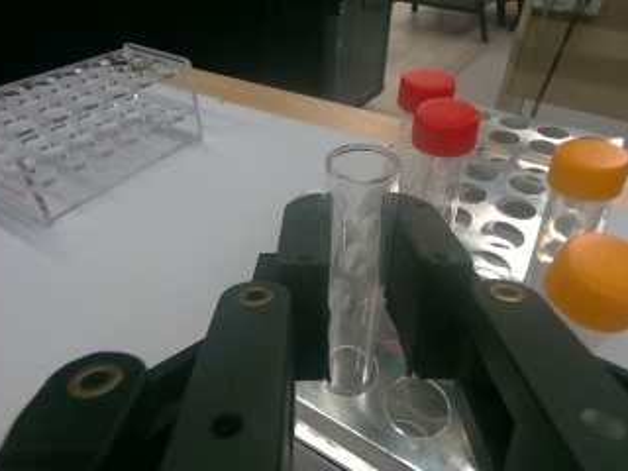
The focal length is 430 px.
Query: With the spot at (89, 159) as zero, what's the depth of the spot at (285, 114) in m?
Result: 0.172
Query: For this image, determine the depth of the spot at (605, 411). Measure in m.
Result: 0.048
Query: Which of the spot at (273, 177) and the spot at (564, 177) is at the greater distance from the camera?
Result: spot at (273, 177)
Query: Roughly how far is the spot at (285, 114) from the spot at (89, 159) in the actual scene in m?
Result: 0.234
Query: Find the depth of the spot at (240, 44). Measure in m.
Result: 1.379
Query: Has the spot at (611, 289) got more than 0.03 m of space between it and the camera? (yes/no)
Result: yes
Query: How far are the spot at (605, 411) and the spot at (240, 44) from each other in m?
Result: 1.500
